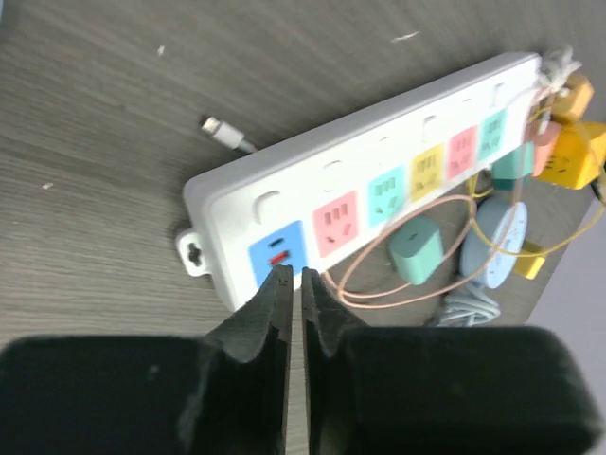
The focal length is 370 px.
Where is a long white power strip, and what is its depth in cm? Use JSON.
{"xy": [304, 201], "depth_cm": 19.4}
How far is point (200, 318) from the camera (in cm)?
22.1
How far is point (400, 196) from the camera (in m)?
0.25
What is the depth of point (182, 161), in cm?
17.9
